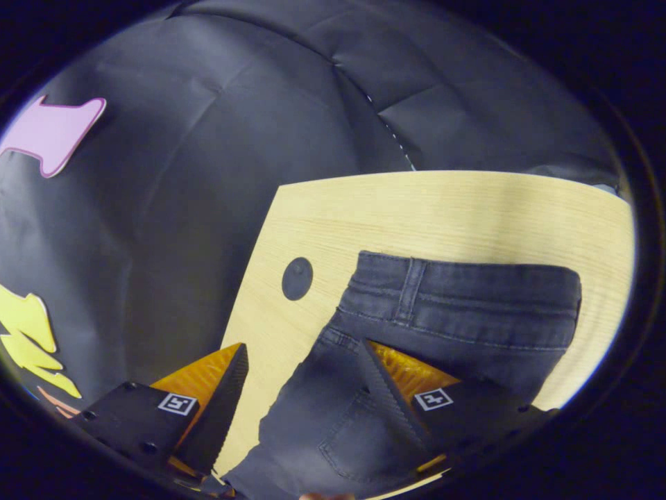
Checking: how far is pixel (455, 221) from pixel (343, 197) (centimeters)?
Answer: ~13.0 cm.
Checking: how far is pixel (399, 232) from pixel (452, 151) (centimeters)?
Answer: ~61.1 cm.
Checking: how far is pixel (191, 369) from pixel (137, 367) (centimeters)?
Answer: ~33.3 cm.
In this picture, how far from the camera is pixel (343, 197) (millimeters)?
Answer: ~241 mm.
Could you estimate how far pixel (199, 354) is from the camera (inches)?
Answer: ~12.6 in.
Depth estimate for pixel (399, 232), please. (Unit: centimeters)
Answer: ~17.8 cm.
